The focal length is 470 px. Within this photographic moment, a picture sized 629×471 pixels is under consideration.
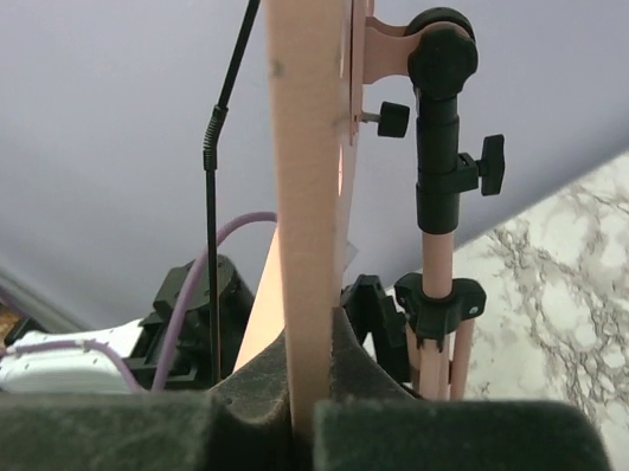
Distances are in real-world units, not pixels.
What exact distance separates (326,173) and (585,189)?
2.476 feet

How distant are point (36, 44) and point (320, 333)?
2.099 feet

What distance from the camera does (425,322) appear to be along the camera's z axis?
33.7 centimetres

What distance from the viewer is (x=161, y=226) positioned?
724 mm

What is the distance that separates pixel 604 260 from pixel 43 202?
0.78 meters

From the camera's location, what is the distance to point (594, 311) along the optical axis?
549mm

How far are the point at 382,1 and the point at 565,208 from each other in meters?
0.40

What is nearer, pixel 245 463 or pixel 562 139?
pixel 245 463

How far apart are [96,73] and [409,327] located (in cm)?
49.9

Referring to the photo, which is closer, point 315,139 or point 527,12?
point 315,139

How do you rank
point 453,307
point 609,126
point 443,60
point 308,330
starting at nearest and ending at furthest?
1. point 308,330
2. point 443,60
3. point 453,307
4. point 609,126

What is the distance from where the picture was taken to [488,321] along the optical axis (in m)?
0.63

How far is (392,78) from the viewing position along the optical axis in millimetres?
639

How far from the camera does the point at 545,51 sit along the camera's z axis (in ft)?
2.11

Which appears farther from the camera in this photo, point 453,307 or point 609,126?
point 609,126

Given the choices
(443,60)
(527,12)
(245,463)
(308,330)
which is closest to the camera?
(245,463)

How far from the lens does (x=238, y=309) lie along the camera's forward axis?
1.178ft

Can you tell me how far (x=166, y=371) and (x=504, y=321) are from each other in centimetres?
44.5

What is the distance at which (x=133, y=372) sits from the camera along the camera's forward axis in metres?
0.42

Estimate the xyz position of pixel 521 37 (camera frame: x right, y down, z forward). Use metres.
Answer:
(0.285, -0.273, 0.629)

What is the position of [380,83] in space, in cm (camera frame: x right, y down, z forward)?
(9.2, -20.8, 64.2)

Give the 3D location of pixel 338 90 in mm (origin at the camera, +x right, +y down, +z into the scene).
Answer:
(3, -18, 57)

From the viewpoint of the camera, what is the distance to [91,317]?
2.621 ft
